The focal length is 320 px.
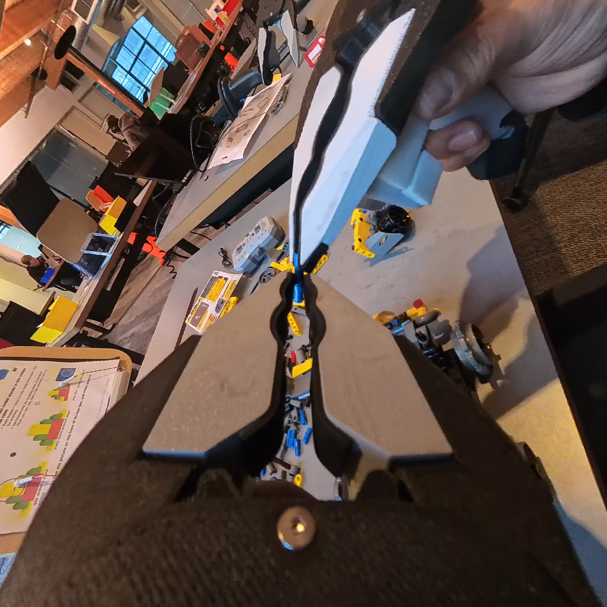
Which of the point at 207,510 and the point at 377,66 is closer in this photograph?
the point at 207,510

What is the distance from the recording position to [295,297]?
137 millimetres

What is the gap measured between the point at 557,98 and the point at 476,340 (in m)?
0.139

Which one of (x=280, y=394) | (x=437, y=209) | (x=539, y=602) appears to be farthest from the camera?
(x=437, y=209)

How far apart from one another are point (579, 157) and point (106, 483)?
1.322 meters

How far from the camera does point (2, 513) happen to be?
39.0 cm

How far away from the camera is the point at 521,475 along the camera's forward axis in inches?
2.40

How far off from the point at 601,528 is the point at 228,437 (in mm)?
206

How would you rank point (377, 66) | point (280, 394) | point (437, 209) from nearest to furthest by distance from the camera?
point (280, 394)
point (377, 66)
point (437, 209)

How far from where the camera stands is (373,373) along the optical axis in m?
0.082

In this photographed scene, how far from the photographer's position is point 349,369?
3.28 inches

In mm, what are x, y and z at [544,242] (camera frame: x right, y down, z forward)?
(685, -171, 914)

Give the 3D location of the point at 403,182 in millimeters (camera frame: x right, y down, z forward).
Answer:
(44, -54, 142)

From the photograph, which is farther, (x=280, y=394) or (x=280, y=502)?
(x=280, y=394)

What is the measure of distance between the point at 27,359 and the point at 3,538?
299mm

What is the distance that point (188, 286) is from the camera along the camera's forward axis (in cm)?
77.5

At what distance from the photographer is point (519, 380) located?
21.3 centimetres

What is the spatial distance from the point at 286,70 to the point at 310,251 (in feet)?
2.544

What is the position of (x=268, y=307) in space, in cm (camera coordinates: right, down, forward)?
(-1.2, 0.2, 10.7)

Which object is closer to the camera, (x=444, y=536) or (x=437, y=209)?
(x=444, y=536)

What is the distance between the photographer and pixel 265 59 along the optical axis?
0.709m

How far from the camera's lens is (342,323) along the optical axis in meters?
0.101

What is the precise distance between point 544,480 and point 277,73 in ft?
2.763
